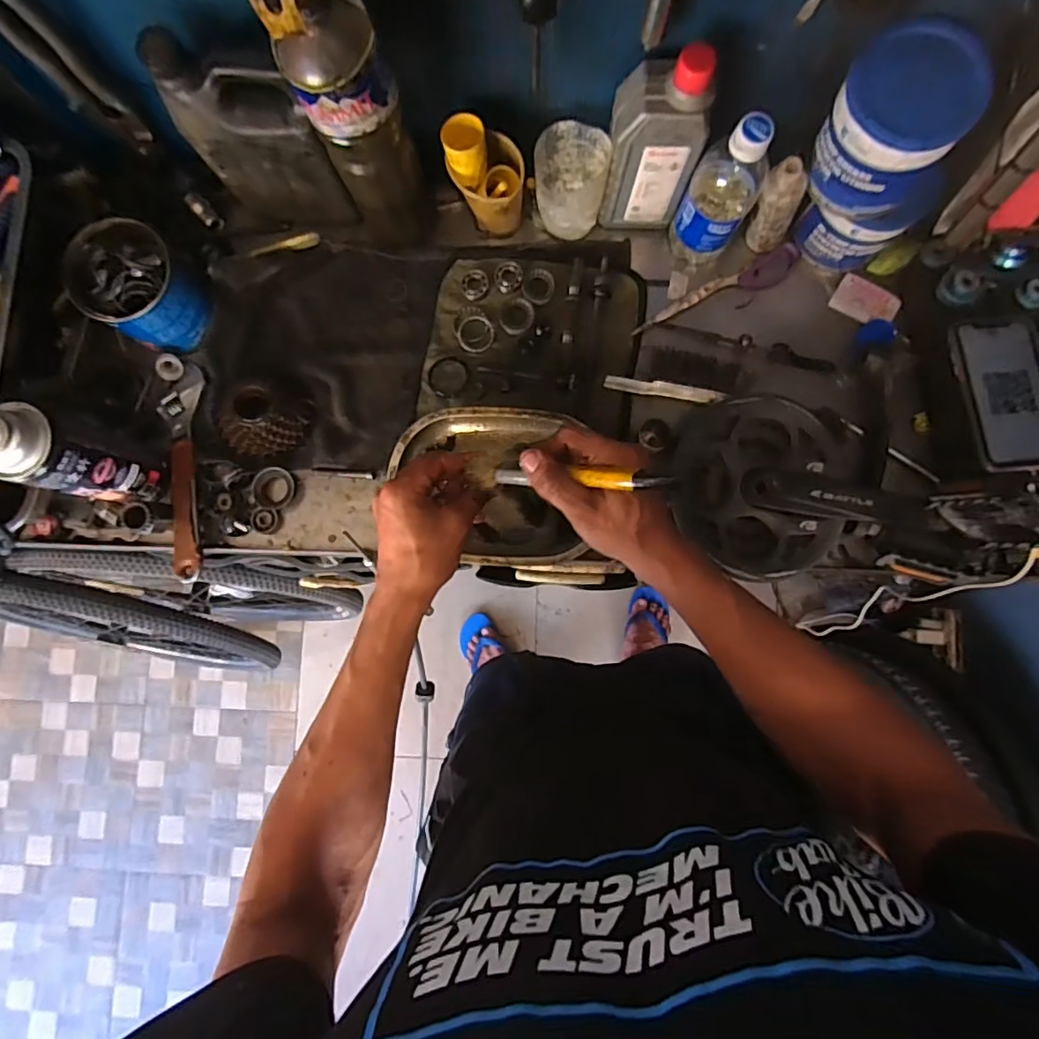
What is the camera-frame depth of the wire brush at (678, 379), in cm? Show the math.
Edge pixels: (606, 376), (729, 395)
Actual size across the line of sight: about 13.2 cm
Size in pixels = sqrt((729 - 606)^2 + (395 - 376)^2) = 124 px
Focal length: about 550 px
Distance from the camera = focal length * actual size / size in pixels = 550 * 13.2 / 124 = 58.5 cm
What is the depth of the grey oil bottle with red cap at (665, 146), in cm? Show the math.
Edge pixels: (689, 44), (662, 229)
Actual size across the line of sight: about 17.6 cm
Size in pixels = sqrt((689 - 662)^2 + (229 - 44)^2) = 187 px
Distance from the camera = focal length * actual size / size in pixels = 550 * 17.6 / 187 = 51.8 cm
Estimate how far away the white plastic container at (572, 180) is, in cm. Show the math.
Edge pixels: (579, 121), (554, 237)
Actual size across the line of sight: about 12.1 cm
Size in pixels = sqrt((579 - 554)^2 + (237 - 121)^2) = 119 px
Distance from the camera = focal length * actual size / size in pixels = 550 * 12.1 / 119 = 55.9 cm
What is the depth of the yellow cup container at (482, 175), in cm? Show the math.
Edge pixels: (453, 114), (518, 230)
Actual size across the line of sight: about 13.3 cm
Size in pixels = sqrt((518 - 453)^2 + (230 - 114)^2) = 133 px
Distance from the camera = focal length * actual size / size in pixels = 550 * 13.3 / 133 = 55.0 cm
